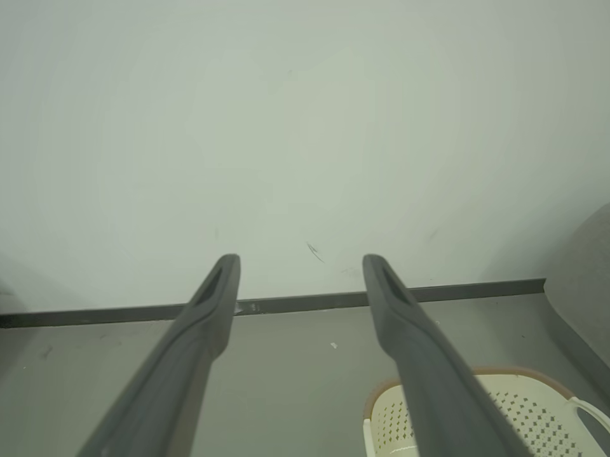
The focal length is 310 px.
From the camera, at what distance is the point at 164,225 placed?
0.63m

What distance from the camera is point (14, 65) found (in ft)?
1.53

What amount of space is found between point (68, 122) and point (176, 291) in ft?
1.32

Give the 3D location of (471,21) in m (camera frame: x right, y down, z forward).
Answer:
(0.257, -0.319, 0.456)

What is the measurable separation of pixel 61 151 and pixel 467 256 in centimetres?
84.1

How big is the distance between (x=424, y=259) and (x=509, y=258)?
0.661 feet

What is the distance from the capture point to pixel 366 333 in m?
0.69

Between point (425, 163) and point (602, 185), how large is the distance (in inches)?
15.45

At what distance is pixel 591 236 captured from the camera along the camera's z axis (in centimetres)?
49.5

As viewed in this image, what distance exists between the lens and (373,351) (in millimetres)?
645

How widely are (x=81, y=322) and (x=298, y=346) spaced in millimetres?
534

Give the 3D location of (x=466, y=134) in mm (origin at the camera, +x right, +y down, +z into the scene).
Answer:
(290, -169, 550)

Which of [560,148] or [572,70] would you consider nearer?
[572,70]

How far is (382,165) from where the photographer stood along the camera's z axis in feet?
1.89

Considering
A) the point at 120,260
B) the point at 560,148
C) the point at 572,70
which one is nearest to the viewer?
the point at 572,70

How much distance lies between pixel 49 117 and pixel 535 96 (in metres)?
0.84

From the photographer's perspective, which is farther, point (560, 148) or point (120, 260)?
point (120, 260)

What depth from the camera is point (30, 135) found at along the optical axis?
0.53 meters

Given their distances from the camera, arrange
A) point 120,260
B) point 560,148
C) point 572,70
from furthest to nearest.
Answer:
1. point 120,260
2. point 560,148
3. point 572,70

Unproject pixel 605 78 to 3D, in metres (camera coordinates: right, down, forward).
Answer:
(0.522, -0.261, 0.499)

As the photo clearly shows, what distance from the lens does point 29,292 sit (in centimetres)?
70.8

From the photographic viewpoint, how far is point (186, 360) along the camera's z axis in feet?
0.22

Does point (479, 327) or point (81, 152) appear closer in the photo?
point (81, 152)
